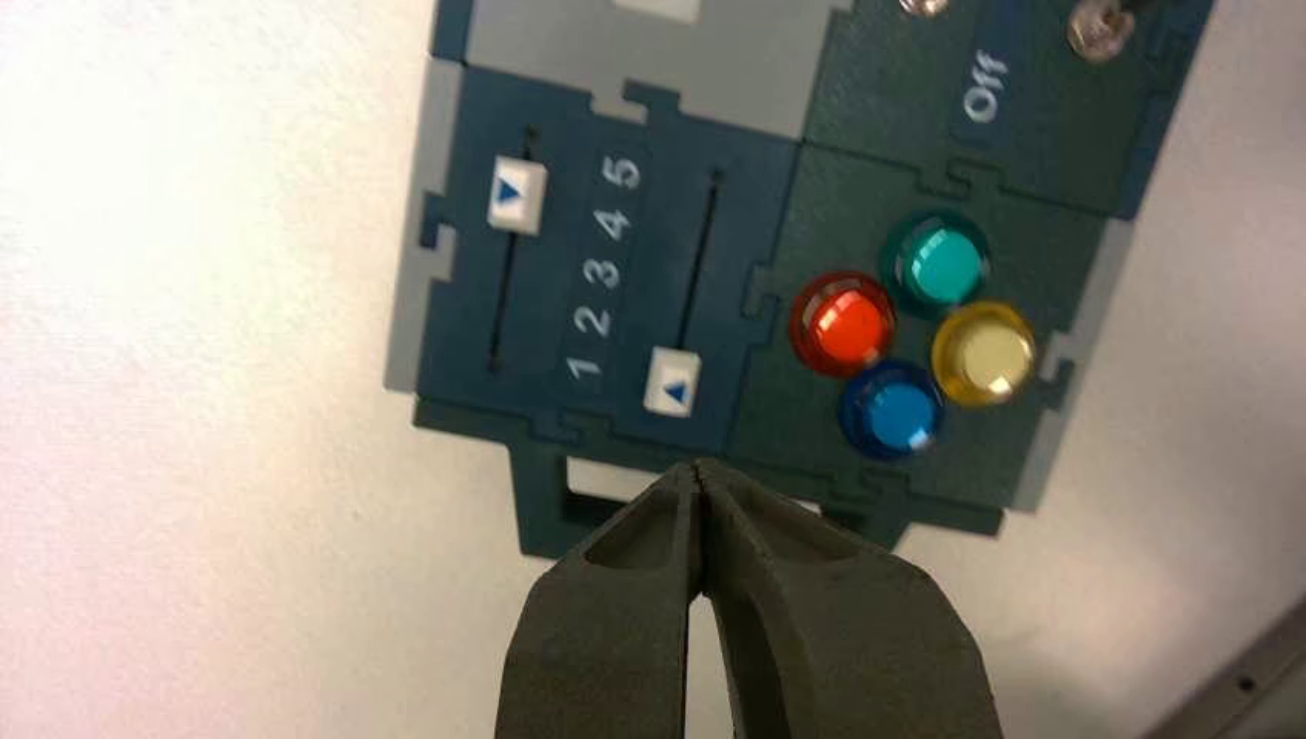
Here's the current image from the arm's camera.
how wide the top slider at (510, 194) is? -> 14mm
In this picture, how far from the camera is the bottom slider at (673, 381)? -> 195mm
